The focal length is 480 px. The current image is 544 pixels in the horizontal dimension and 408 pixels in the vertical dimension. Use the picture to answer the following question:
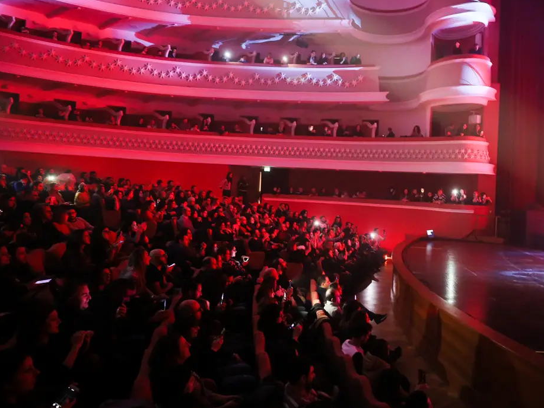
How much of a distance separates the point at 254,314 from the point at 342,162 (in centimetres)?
1234

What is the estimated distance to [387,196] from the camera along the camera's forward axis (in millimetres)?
17189

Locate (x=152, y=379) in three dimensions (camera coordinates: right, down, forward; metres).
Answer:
(-0.56, 0.85, 2.54)

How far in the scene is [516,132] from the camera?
519 inches

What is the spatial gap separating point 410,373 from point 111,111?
15606mm

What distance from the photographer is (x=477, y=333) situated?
3.83 m

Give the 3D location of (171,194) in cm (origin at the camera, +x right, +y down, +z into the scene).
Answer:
(-247, -27, 1278)

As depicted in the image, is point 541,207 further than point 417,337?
Yes

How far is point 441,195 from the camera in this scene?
48.6 ft

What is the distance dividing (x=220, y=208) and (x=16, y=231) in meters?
5.60

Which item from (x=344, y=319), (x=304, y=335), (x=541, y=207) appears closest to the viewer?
(x=304, y=335)

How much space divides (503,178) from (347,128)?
19.8ft

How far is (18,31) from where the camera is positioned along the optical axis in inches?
619

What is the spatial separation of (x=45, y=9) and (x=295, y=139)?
981 centimetres

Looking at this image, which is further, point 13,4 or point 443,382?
point 13,4

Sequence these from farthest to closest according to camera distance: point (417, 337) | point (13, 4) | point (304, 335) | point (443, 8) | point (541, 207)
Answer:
point (13, 4)
point (443, 8)
point (541, 207)
point (417, 337)
point (304, 335)

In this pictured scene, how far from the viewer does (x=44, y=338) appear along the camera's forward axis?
256 cm

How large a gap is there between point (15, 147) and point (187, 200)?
8.09 metres

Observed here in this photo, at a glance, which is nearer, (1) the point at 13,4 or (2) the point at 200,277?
(2) the point at 200,277

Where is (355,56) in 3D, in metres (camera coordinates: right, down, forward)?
(3.14, -5.61, 17.83)

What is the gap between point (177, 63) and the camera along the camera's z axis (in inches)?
693

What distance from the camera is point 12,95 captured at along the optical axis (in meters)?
16.2

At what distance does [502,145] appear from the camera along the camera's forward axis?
14.0 metres
